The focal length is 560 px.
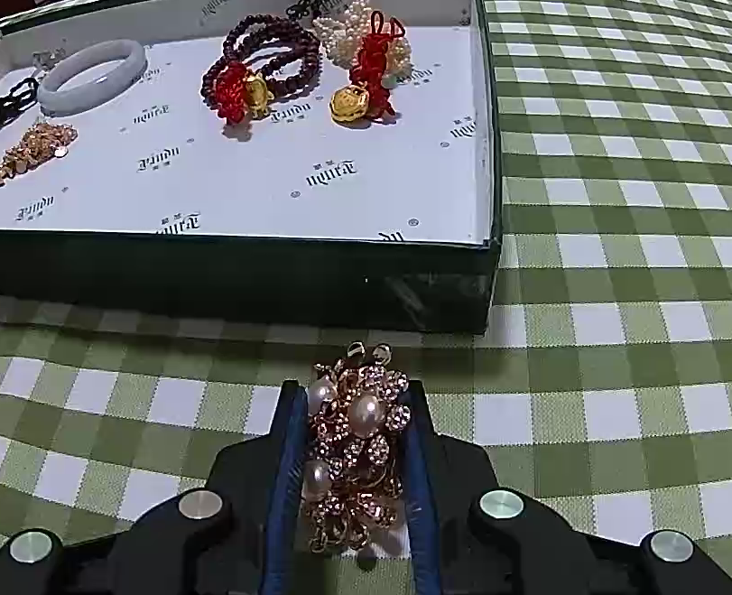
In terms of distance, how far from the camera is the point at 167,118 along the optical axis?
23.9 cm

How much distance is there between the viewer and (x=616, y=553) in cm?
7.1

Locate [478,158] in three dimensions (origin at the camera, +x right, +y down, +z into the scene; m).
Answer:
(0.040, -0.049, 0.190)

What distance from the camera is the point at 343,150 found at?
208 mm

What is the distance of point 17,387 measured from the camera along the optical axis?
0.494 feet

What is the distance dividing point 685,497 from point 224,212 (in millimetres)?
170

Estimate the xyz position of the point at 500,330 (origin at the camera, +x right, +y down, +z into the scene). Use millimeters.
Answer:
(37, 9, 152)

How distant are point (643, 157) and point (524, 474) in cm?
13.9

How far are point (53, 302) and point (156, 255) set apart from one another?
0.210 ft

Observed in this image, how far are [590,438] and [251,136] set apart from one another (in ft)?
0.565

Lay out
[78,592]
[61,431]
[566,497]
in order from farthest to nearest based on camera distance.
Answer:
[61,431] > [566,497] > [78,592]

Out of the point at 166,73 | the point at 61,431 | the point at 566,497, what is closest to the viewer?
the point at 566,497

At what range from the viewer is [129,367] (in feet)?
0.504

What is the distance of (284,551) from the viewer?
3.02 inches

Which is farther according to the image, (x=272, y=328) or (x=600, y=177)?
(x=600, y=177)

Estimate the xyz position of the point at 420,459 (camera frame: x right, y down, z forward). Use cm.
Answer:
(1.0, 2.8, 9.5)

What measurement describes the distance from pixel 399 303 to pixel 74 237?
9.0cm

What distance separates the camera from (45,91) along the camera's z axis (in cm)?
26.1

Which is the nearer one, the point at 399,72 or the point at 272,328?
the point at 272,328

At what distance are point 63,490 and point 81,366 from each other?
1.63 inches

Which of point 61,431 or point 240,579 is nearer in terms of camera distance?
point 240,579

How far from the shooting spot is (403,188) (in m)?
0.191

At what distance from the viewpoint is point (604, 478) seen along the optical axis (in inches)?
4.75
